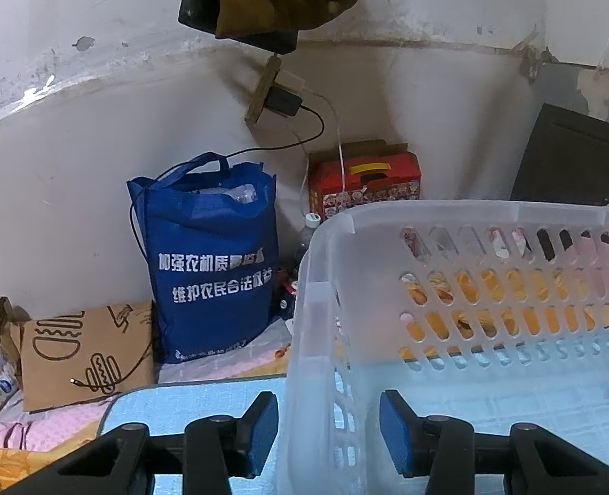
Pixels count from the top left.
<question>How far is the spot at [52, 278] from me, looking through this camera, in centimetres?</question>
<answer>68.6</answer>
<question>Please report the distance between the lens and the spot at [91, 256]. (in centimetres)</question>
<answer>70.7</answer>
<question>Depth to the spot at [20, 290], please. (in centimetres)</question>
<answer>66.1</answer>
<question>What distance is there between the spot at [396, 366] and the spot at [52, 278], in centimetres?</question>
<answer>73.4</answer>
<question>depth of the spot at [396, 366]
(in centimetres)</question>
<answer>21.8</answer>
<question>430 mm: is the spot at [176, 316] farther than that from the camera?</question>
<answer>yes</answer>
